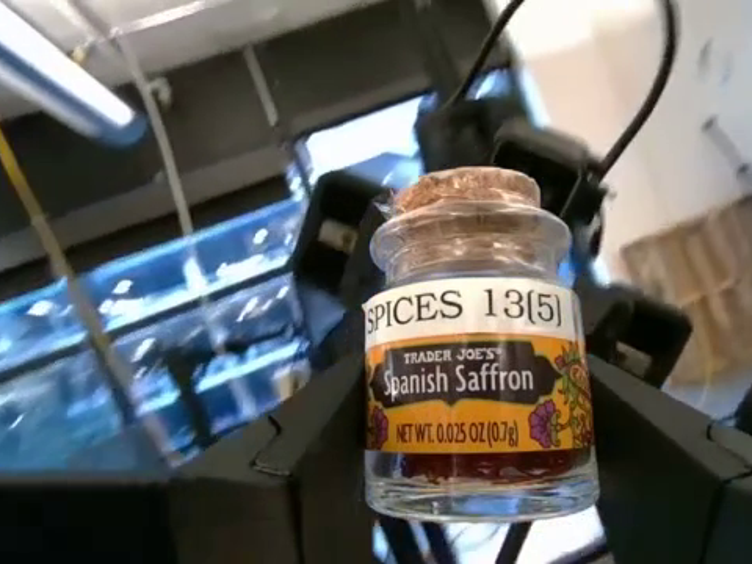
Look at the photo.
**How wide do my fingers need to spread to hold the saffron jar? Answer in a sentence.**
For the saffron jar, the width is 1.6 in.

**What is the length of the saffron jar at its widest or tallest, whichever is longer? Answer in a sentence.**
The actual length of the saffron jar is close to 2.5 in.

